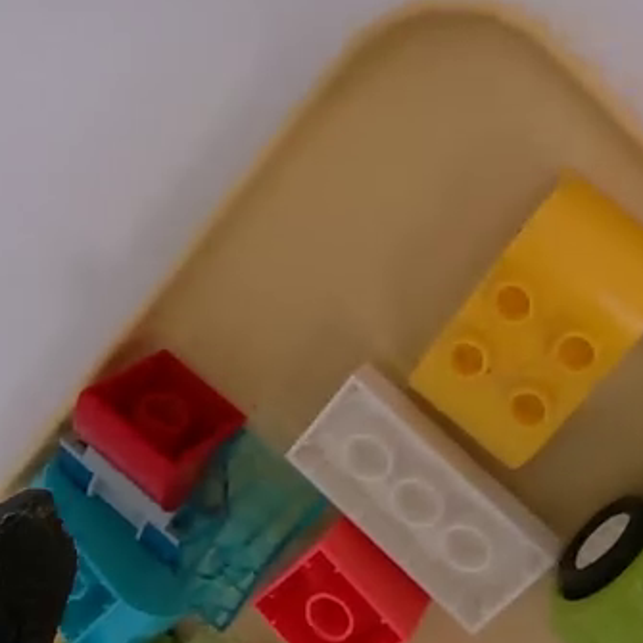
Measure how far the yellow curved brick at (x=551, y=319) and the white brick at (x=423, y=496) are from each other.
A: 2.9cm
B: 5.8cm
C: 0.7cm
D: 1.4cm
B
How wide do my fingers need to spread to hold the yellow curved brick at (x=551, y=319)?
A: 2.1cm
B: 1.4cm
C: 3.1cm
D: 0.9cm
C
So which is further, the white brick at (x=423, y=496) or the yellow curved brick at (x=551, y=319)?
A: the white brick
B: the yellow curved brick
A
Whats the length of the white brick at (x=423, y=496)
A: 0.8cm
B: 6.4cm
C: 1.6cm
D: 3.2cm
B
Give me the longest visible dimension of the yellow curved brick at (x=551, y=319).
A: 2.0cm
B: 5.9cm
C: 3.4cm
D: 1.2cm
B
